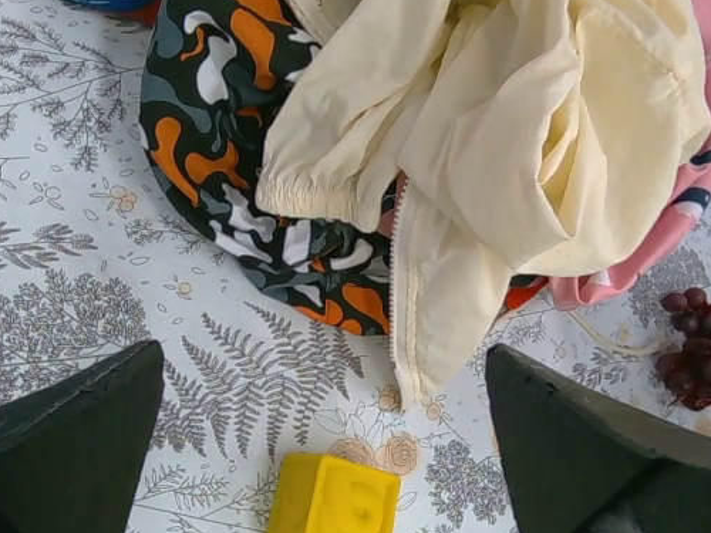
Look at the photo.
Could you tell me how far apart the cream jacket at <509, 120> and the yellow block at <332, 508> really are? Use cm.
Close to 21.5 cm.
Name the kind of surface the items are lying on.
a white surface with a botanical print
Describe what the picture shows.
Two dark gripper fingers reach over a white, plant-patterned surface holding a pile of clothes or fabrics in cream, camouflage and pink, with a yellow block at the bottom and a bunch of dark red grapes at the right.
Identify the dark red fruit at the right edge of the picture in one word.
grapes
